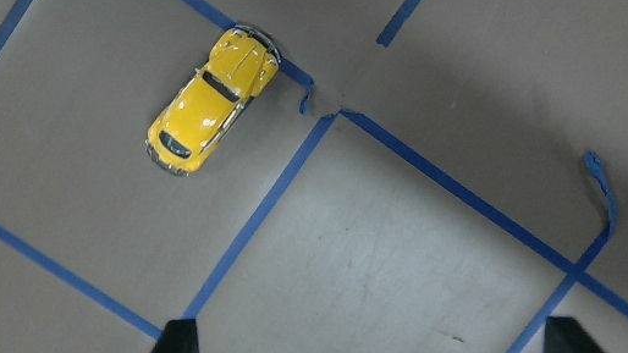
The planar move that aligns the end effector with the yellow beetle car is 12 cm left and 2 cm up.
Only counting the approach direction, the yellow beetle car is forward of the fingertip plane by 25 cm.
